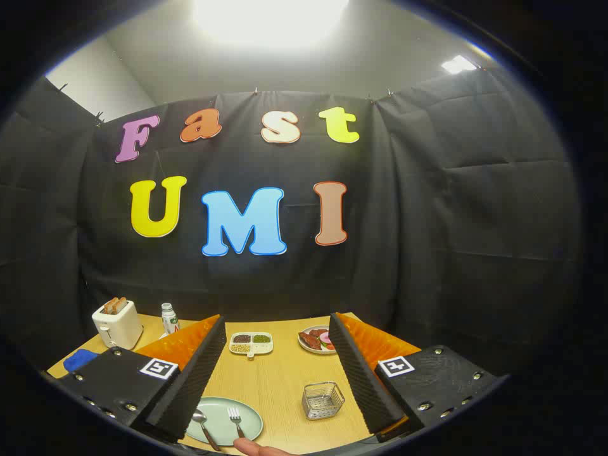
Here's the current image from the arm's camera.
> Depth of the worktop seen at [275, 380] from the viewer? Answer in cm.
roughly 42.6 cm
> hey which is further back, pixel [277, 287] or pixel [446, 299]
pixel [277, 287]
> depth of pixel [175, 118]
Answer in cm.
roughly 79.2 cm
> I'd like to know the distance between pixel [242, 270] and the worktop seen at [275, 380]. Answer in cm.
roughly 52.7 cm
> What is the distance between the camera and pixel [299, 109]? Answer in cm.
roughly 91.2 cm
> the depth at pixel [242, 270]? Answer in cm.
roughly 82.1 cm
